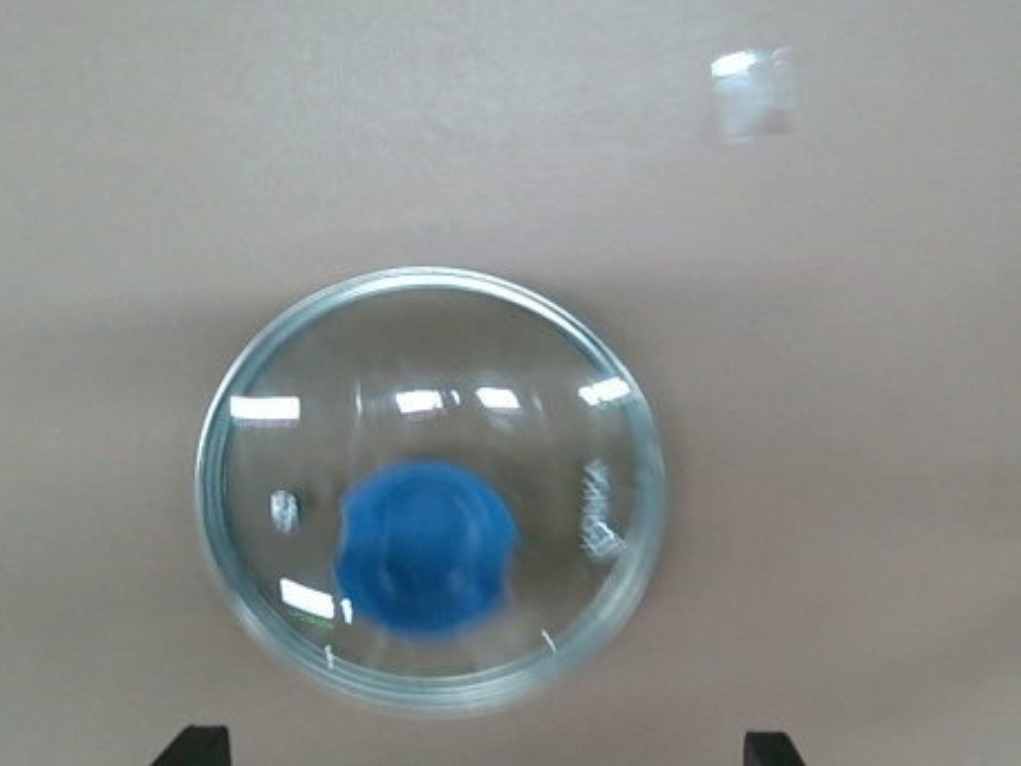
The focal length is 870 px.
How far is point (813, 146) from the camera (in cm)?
31.3
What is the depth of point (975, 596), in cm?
36.3
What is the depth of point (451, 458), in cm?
32.6
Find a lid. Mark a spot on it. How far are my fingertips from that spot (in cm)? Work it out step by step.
Where the fingertips would meet: at (492, 747), depth ≈ 16.4 cm
Lid: at (433, 471), depth ≈ 28.2 cm
Ahead = object depth - fingertip depth = 28.2 - 16.4 = 11.8 cm
Right of the fingertips ≈ -2.6 cm
Down from the fingertips ≈ -4.5 cm
Distance = sqrt(ahead^2 + right^2 + down^2) = sqrt(11.8^2 + (-2.6)^2 + (-4.5)^2) = 12.9 cm
